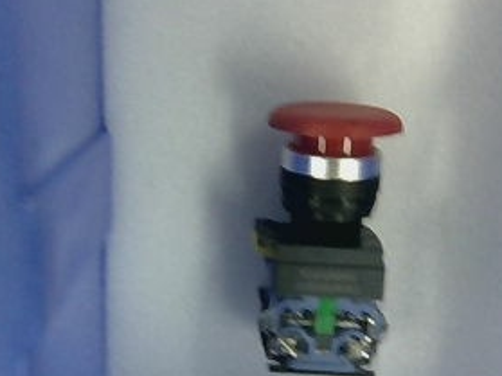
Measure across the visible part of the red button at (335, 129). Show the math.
Physical size ≈ 3.5 cm
Edges: (270, 125), (394, 134)
Apparent size = sqrt((394 - 270)^2 + (134 - 125)^2) = 124 px
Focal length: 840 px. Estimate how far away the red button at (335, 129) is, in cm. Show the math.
Depth = focal length * physical size / apparent size = 840 * 3.5 / 124 = 23.7 cm
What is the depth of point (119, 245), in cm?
27.5
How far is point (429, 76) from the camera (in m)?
0.261
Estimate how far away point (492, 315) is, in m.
0.277
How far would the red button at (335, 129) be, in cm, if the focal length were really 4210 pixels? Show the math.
Depth = focal length * physical size / apparent size = 4210 * 3.5 / 124 = 118.8 cm
